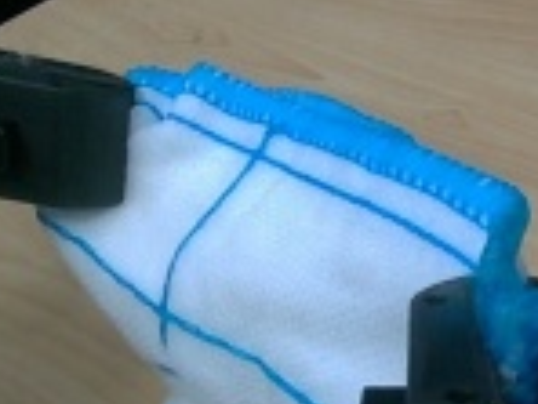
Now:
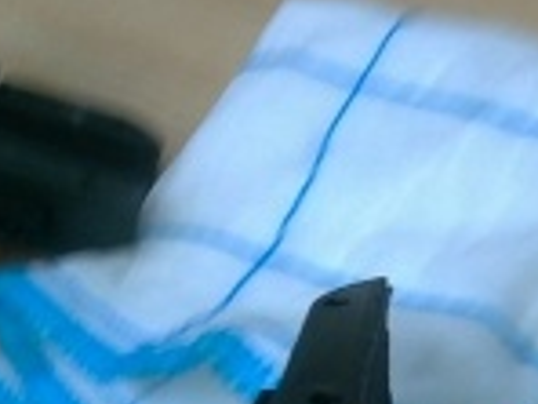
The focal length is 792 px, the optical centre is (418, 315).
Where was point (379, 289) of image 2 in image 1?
on the gripper
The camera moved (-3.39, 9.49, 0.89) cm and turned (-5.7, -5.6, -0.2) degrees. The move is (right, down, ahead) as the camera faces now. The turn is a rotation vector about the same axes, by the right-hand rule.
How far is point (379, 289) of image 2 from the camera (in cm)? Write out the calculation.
Same point in image 1: it moves with the camera, so can't triangulate
Depth ≈ 9.9 cm
